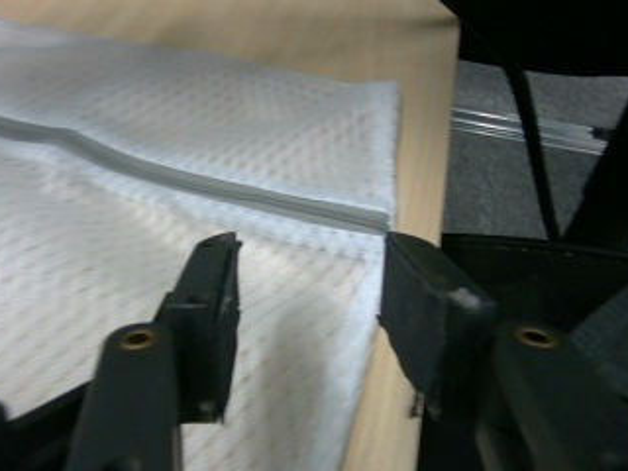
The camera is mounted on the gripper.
Q1. Ranking the zipper @ (159, 165) and the spot at (550, 301) by distance from the camera, which comes out farther?
A1. spot at (550, 301)

Q2. The spot at (501, 210) is how far from the camera, in m? Leave out the unit.
A2. 0.911

Q3. does the spot at (246, 432) exceed 0.09m in distance from the camera
Reply YES or NO.
A3. YES

